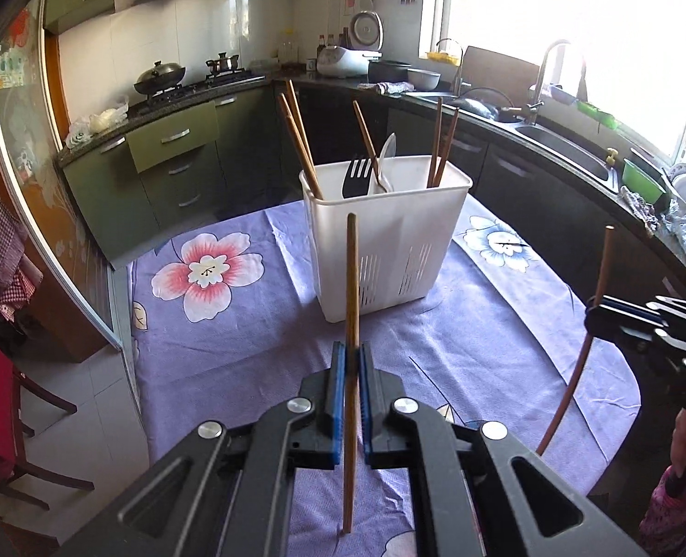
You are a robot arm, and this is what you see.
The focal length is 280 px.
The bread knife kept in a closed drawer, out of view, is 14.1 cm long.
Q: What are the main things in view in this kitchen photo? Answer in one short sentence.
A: The view shows gripper jaws, chopsticks, a utensil holder with a fork in it, a cloth-covered table, cabinets, a stove with pots, and a sink by a window.
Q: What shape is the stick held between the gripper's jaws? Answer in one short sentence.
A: It is long, thin and straight.
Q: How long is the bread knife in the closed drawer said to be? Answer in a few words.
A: 14.1 cm long
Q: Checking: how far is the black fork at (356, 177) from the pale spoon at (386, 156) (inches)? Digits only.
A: 1.4
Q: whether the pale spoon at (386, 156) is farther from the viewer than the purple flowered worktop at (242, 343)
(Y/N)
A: N
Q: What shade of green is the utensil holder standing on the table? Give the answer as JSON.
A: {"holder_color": "white", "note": "The utensil holder is white, not green."}
